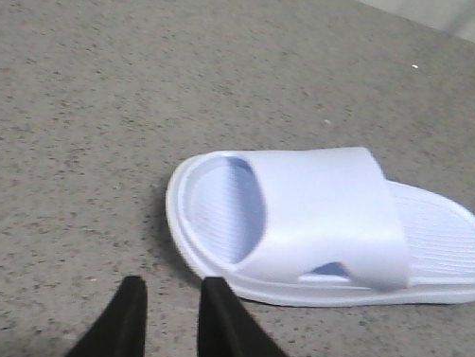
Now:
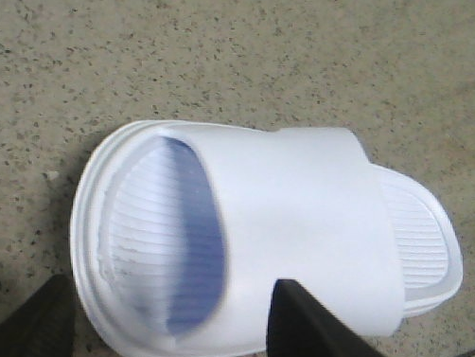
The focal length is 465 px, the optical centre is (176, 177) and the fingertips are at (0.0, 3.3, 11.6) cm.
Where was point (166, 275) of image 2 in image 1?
[230, 231]
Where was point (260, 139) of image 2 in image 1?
[294, 155]
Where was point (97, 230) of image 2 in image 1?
[183, 196]
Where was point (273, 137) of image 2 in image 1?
[304, 154]
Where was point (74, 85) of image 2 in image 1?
[169, 138]
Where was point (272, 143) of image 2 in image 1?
[302, 157]
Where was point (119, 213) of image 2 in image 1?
[197, 196]
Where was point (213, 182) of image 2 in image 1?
[258, 176]
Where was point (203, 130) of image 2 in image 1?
[254, 152]
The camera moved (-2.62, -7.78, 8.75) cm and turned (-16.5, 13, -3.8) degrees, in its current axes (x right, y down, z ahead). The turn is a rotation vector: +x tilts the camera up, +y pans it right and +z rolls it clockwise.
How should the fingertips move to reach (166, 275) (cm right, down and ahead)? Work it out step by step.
Same point in image 1: (230, 231)
Lens distortion: small
Without the rotation = (230, 231) rotated by (16.5, -13, 3.8) degrees = (124, 95)
Shift in y = 95 − 275 = -180 px
Pixels from centre = 95 − 177 = -82 px
Depth = (focal length × move down − pixels from centre × move ahead) / shift = (465 × (-7.78) − (-82) × 8.75) / (-180) = (-3617.7 − (-717.5)) / (-180) = -2900.2 / (-180) = 16.1 cm
Right of the camera = (x − centre x) × depth / focal length = (166 − 176) × 16.1 / 465 = -0.3 cm
Down from the camera = (y − centre y) × depth / focal length = (275 − 177) × 16.1 / 465 = 3.4 cm
From the fingertips = (right, down, depth) − fingertips = (-0.3, 3.4, 16.1) − (0.0, 3.3, 11.6) = (-0.3, 0.1, 4.5) cm
Between the fingers? no
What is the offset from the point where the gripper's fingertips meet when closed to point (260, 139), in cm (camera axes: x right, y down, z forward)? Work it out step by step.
Same point in image 1: (294, 155)
Lens distortion: small
Without the rotation = (294, 155) rotated by (16.5, -13, 3.8) degrees = (195, 22)
Shift in y = 22 − 139 = -117 px
Pixels from centre = 22 − 177 = -155 px
Depth = (focal length × move down − pixels from centre × move ahead) / shift = (465 × (-7.78) − (-155) × 8.75) / (-117) = (-3617.7 − (-1356.25)) / (-117) = -2261.45 / (-117) = 19.3 cm
Right of the camera = (x − centre x) × depth / focal length = (260 − 176) × 19.3 / 465 = 3.5 cm
Down from the camera = (y − centre y) × depth / focal length = (139 − 177) × 19.3 / 465 = -1.6 cm
From the fingertips = (right, down, depth) − fingertips = (3.5, -1.6, 19.3) − (0.0, 3.3, 11.6) = (3.5, -4.9, 7.7) cm
Between the fingers? no
